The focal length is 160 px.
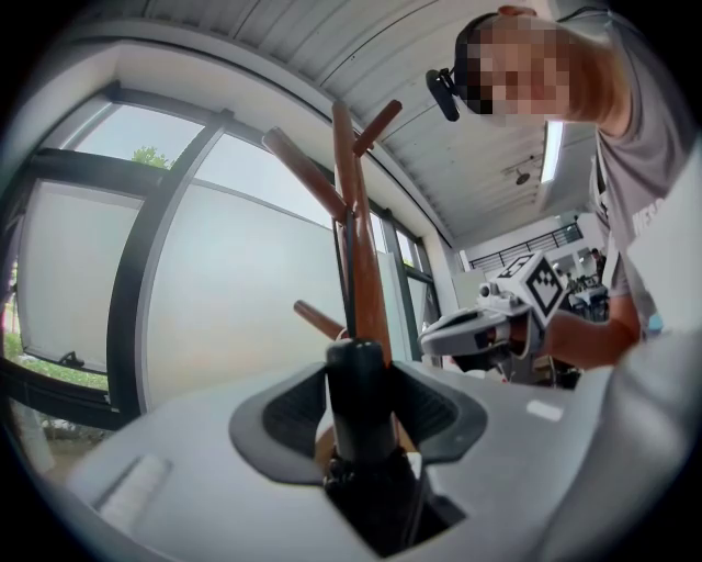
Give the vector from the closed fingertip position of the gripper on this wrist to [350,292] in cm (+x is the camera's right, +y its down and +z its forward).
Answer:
(-1.2, -4.5, 0.8)

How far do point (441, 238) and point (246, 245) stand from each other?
9.098 feet

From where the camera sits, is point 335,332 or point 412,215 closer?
point 335,332

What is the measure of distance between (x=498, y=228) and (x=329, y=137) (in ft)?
11.572

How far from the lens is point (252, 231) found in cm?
73.5

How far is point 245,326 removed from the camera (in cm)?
60.8

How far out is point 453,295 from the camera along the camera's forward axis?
2071 millimetres

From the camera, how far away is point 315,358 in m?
0.803

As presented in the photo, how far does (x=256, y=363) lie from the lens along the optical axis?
594 mm

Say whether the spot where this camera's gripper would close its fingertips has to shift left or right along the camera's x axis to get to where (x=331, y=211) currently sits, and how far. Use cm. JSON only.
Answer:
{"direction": "left", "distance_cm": 2.9}

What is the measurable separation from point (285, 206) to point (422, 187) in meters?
1.825

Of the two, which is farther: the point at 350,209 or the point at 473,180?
the point at 473,180

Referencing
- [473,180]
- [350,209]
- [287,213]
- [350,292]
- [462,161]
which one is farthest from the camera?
[473,180]

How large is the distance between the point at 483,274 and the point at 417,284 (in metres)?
0.943

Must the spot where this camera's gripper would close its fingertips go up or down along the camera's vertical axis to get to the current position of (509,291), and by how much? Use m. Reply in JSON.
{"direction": "up", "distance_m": 0.041}

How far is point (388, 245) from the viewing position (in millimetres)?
1730

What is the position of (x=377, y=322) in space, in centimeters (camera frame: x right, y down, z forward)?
(1.7, 3.1, 12.2)

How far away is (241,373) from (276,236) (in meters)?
0.686

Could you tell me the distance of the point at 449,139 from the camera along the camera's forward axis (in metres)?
1.250

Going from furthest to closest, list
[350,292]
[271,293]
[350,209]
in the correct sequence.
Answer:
[271,293]
[350,209]
[350,292]

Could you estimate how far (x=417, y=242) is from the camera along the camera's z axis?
2552 millimetres

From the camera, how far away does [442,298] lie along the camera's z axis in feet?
7.152

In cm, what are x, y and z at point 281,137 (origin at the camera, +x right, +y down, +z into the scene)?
(-5.6, -10.8, 9.5)

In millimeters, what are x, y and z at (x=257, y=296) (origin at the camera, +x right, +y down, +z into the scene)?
(-446, 72, 682)

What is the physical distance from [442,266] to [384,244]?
3.578 ft

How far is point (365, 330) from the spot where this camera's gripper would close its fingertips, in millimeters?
22

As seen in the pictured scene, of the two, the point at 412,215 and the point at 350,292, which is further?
the point at 412,215
